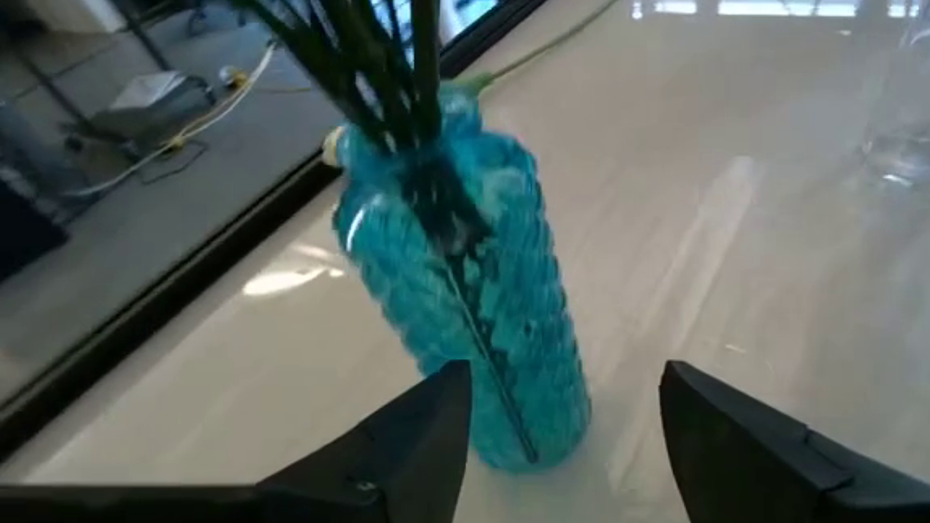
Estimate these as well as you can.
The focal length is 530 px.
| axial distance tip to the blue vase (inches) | 0.7 |
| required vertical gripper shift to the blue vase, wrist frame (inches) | up: 0.4 |
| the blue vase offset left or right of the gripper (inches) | left: 0.9 |
